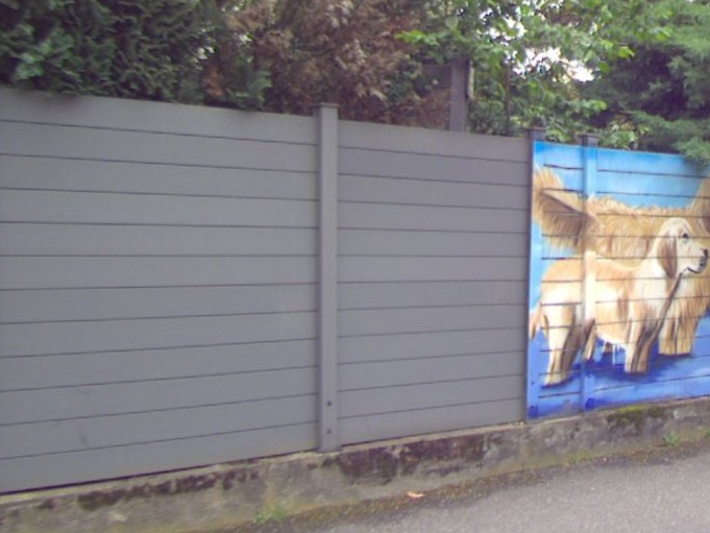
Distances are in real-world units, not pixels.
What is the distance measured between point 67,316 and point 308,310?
1.28 m

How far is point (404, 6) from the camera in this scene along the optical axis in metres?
6.94

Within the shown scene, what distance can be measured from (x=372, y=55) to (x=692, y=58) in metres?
3.52

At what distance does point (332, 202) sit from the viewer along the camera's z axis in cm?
590

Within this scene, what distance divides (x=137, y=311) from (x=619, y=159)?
3600 mm

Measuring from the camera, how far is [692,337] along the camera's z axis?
7651mm

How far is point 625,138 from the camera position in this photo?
8.05 m

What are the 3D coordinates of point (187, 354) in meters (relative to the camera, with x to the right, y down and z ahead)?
(-0.83, 0.43, 5.50)

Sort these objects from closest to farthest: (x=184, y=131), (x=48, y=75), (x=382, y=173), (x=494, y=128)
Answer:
(x=48, y=75) < (x=184, y=131) < (x=382, y=173) < (x=494, y=128)

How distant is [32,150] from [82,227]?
0.41 m

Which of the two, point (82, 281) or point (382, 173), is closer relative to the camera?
point (82, 281)

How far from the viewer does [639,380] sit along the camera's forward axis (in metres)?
7.36

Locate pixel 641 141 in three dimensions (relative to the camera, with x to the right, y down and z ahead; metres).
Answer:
(2.32, -0.97, 8.14)

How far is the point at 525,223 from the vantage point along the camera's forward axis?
6.69 meters

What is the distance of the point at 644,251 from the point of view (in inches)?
291

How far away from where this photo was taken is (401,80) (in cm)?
674

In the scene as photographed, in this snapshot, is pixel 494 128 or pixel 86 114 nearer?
pixel 86 114

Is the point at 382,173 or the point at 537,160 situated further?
the point at 537,160

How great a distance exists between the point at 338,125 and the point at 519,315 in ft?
5.79

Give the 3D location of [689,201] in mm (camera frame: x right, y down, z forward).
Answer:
(2535, -473, 7574)

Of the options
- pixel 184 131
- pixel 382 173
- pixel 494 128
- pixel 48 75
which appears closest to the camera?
pixel 48 75

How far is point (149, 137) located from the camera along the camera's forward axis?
539 centimetres

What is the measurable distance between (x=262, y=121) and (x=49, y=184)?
45.5 inches
